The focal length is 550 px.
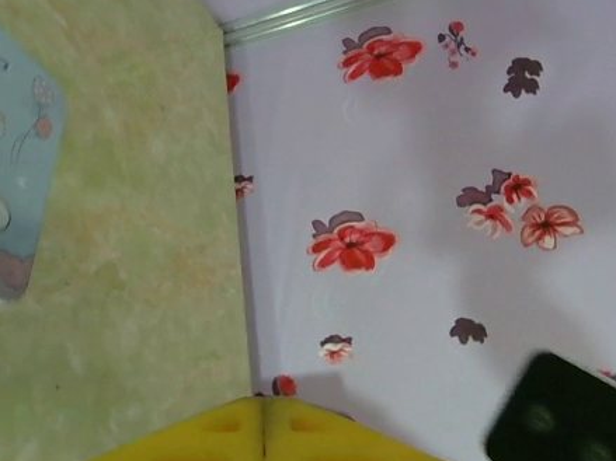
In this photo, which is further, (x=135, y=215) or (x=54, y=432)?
(x=135, y=215)

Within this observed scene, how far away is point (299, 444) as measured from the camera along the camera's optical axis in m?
0.074

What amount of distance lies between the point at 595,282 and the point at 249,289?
43.2 centimetres

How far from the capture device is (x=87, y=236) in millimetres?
414

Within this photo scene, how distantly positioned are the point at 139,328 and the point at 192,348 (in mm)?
97

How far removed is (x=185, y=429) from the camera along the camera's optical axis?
0.077 m

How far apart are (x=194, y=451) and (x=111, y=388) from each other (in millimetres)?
377

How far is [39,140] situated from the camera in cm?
27.0

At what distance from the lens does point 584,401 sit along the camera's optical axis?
6.79 inches

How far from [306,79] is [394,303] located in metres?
0.354

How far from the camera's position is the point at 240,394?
0.641 meters

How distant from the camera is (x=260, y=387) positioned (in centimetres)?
74.6

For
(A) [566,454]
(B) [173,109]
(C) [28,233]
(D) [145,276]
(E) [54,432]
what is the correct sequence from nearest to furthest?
(A) [566,454] → (C) [28,233] → (E) [54,432] → (D) [145,276] → (B) [173,109]

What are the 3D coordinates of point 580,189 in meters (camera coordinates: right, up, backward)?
(0.329, 0.050, -0.697)

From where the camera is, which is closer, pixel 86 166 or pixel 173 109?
pixel 86 166

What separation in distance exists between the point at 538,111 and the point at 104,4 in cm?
53.9

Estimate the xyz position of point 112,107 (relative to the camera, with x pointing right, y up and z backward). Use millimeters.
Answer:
(-177, 112, -483)

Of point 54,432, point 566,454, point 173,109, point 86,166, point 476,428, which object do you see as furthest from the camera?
point 476,428

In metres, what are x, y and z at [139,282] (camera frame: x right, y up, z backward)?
(-0.148, -0.046, -0.474)

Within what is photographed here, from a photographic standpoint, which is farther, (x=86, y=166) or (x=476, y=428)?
(x=476, y=428)

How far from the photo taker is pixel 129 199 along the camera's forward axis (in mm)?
482

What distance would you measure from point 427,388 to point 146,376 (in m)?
0.376

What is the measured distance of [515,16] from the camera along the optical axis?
75.7 cm
